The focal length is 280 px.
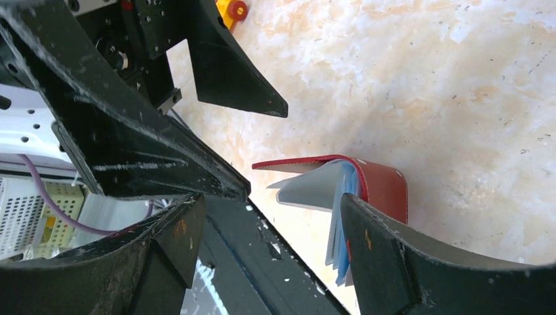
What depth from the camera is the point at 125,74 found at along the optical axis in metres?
0.169

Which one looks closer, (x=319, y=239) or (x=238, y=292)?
(x=319, y=239)

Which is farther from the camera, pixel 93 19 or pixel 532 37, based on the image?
pixel 532 37

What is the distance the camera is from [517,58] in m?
0.198

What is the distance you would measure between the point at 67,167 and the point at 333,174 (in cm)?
73.6

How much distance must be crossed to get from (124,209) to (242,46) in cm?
40.4

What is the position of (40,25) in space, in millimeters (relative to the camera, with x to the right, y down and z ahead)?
(-86, -48, 102)

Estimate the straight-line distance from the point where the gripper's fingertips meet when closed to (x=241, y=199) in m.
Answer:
0.017

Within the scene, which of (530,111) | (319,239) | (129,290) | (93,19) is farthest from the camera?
(319,239)

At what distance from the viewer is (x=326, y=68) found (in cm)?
30.6

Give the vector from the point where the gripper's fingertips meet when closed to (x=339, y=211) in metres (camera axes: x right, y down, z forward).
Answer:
(0.039, 0.009, 0.011)

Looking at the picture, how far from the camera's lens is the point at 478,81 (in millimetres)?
211

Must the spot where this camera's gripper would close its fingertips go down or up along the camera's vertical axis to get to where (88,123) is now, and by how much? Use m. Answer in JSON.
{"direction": "up", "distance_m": 0.038}

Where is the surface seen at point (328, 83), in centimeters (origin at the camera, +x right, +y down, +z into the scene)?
(5.3, -8.1, 30.2)

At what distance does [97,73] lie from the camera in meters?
0.118

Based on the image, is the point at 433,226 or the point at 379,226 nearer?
the point at 379,226

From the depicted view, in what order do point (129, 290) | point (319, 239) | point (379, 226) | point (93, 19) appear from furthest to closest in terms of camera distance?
1. point (319, 239)
2. point (93, 19)
3. point (379, 226)
4. point (129, 290)

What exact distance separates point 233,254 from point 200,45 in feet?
0.809

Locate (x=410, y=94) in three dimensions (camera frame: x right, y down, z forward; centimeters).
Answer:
(11.4, -5.6, 24.3)

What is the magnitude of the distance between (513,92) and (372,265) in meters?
0.184

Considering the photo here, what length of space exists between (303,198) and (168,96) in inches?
4.98

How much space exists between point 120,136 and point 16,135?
299mm

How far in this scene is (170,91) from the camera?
218mm

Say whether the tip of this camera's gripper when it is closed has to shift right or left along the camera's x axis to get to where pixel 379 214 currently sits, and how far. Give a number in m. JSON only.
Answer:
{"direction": "right", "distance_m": 0.043}

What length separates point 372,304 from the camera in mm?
100

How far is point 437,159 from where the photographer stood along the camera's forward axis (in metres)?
0.222

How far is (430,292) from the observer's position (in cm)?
6.2
